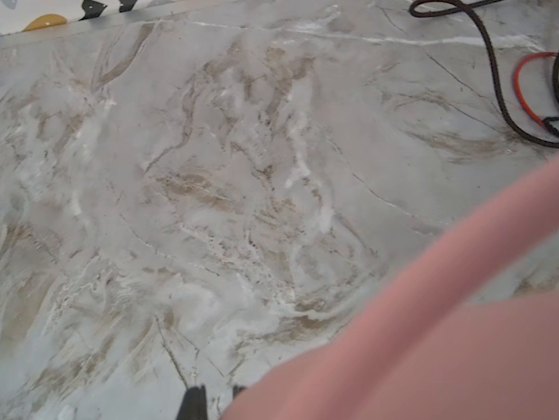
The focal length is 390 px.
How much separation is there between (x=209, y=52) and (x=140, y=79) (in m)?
0.074

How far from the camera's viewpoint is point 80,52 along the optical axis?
14.69 inches

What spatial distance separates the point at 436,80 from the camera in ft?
1.231

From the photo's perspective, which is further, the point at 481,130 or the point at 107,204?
the point at 481,130

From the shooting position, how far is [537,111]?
36.8 centimetres

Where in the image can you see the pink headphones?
(517,367)

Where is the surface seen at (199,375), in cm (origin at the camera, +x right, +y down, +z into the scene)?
(-6.1, 11.4, 28.7)

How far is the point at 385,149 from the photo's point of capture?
13.81 inches

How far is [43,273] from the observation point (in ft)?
0.997

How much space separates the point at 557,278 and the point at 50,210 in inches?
16.10

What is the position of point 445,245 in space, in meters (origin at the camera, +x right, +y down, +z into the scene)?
(0.025, 0.005, 0.065)

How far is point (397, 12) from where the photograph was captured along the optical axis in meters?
0.399

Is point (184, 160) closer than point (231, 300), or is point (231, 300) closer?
point (231, 300)

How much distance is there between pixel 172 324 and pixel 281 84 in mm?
224

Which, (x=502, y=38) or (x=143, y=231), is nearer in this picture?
(x=143, y=231)

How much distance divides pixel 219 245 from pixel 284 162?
0.089 metres

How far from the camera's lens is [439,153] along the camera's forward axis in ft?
1.154

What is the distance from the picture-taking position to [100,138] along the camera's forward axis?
1.127 feet
